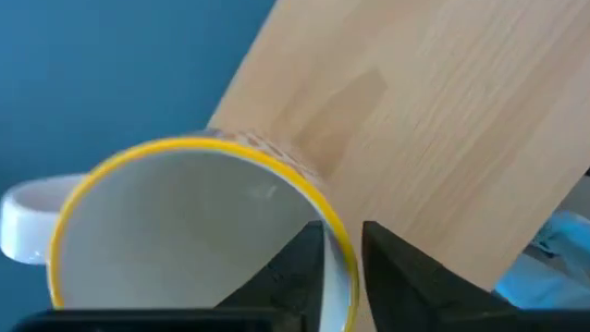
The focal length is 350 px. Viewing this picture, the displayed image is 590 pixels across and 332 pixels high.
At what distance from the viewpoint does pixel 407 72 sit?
0.598 ft

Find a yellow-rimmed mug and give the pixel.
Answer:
(177, 246)

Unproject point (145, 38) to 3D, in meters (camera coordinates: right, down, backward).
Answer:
(-0.094, -0.081, -0.228)

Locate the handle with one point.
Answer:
(20, 210)

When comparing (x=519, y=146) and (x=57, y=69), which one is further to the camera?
(x=57, y=69)

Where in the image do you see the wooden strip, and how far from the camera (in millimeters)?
[451, 117], 186 millimeters

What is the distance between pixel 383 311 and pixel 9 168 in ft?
0.909

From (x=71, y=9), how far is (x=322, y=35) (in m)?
0.163

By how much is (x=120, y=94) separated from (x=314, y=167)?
0.461ft

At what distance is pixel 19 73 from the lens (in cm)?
23.6

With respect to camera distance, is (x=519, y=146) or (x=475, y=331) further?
(x=519, y=146)

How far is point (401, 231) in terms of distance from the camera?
200mm

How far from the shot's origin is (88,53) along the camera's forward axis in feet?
0.760

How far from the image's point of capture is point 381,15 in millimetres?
178

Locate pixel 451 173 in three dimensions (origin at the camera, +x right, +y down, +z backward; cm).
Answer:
(8.7, 0.4, -19.2)

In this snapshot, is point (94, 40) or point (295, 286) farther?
point (94, 40)

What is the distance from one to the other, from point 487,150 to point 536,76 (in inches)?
1.79

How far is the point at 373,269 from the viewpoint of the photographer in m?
0.087

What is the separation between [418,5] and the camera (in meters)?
0.176

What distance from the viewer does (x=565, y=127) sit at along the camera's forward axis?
18.5 cm
